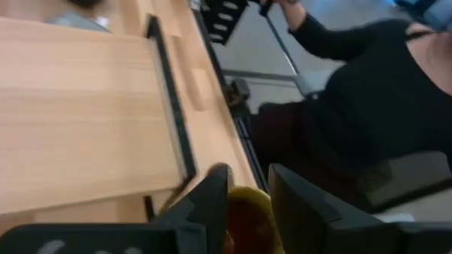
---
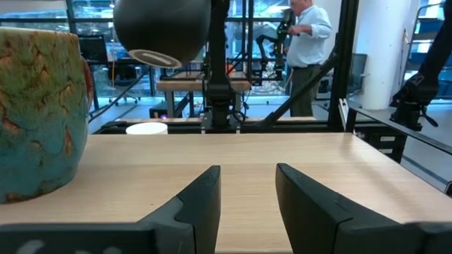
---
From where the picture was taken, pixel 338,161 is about 243 millimetres away.
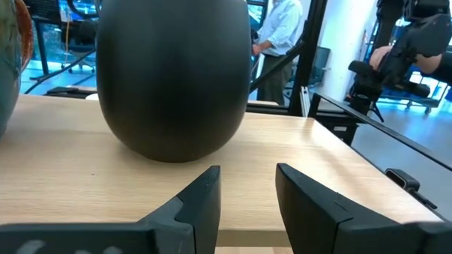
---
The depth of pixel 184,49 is 133 millimetres.
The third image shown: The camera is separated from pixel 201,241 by 64 millimetres.
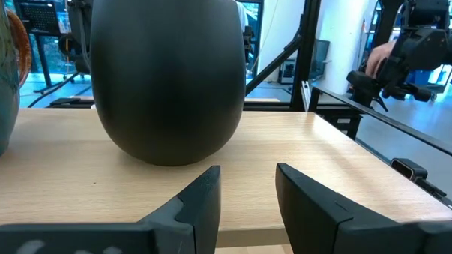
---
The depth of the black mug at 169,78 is 136 millimetres.
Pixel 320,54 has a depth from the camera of 4434 millimetres.
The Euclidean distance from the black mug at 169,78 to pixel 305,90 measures 689 millimetres.
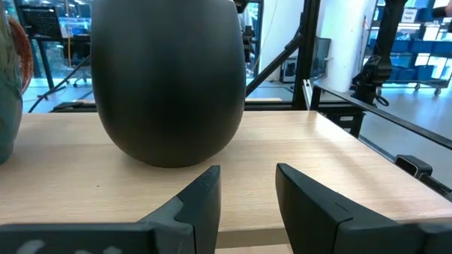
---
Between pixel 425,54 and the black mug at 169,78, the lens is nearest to the black mug at 169,78.
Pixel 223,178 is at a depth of 168 millimetres.
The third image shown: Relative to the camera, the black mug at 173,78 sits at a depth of 136 millimetres.
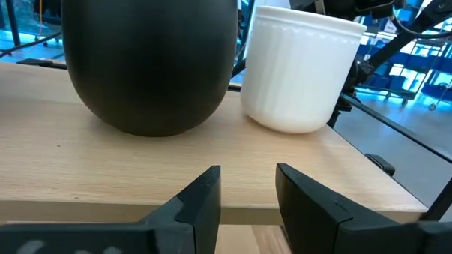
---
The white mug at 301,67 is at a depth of 159 millimetres.
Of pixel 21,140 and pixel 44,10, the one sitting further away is pixel 44,10.
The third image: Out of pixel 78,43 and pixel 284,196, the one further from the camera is pixel 78,43.
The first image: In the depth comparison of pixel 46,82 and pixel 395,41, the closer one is pixel 46,82.
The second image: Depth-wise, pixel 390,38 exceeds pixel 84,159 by 3670 millimetres.
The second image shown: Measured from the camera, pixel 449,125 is 2980 millimetres away.
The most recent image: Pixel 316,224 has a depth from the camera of 67 millimetres.
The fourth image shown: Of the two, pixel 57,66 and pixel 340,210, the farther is pixel 57,66.
